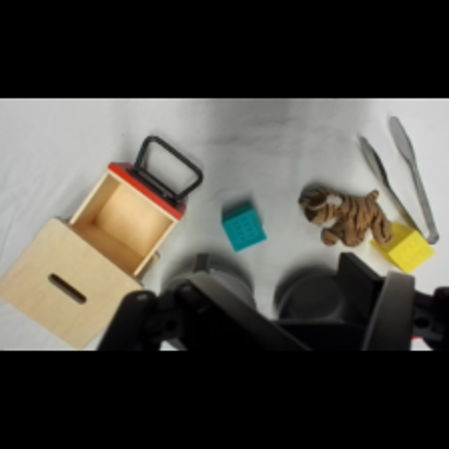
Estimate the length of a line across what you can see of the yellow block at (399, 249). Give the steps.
Real span ≈ 6.3 cm
Edge pixels: (389, 260), (417, 231)
Span in the image = √((417 - 389)² + (260 - 231)²) = 40 px
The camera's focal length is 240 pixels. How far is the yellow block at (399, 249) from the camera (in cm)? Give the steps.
Distance from the camera = focal length · real span / span in the image = 240 · 6.3 / 40 = 37.8 cm
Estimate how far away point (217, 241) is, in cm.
44.3
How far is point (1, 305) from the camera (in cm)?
46.8
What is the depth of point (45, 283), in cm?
34.8
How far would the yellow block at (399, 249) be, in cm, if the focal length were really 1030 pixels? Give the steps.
Distance from the camera = focal length · real span / span in the image = 1030 · 6.3 / 40 = 162.2 cm
